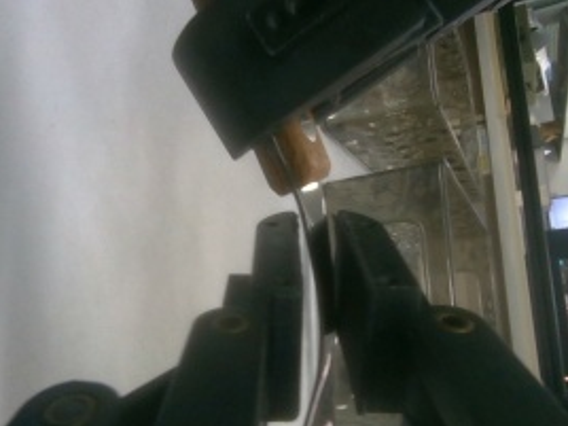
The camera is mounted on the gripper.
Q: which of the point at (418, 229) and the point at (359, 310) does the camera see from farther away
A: The point at (418, 229).
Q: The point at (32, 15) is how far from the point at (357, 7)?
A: About 10 centimetres.
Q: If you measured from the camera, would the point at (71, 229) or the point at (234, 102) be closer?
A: The point at (234, 102).
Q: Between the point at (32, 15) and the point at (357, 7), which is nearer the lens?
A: The point at (357, 7).
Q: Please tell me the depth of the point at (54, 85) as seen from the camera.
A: About 13 centimetres.
